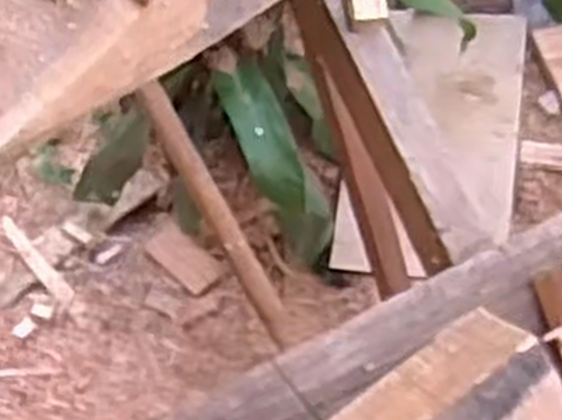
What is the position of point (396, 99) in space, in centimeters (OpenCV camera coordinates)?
(8.2, -7.9, 79.4)

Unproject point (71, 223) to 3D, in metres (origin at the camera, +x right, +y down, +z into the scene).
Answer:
(-0.313, 0.021, 1.643)

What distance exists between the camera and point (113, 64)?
2.474ft

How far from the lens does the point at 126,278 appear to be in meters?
1.579

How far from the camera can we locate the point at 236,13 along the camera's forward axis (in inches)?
31.06

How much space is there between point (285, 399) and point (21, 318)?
0.911 meters

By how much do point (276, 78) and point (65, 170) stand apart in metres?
0.395

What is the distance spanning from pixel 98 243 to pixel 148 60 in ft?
2.903

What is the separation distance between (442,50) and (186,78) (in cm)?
35.5

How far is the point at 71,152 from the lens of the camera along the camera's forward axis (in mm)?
1741

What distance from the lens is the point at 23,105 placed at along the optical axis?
0.736 m

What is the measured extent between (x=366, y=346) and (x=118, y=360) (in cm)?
82.2

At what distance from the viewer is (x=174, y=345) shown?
4.881ft

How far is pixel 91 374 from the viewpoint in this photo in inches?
57.85

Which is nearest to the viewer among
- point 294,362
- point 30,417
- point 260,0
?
point 294,362

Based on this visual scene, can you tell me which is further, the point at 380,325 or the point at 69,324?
the point at 69,324

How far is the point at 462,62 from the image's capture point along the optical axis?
156.8 cm

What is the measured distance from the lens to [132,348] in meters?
1.493

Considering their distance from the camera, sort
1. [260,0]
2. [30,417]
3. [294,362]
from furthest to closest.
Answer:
[30,417] → [260,0] → [294,362]

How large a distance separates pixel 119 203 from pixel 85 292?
15.4cm

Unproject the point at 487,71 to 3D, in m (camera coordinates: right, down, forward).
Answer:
(0.286, -0.193, 1.559)

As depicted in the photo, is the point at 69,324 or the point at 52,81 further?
the point at 69,324
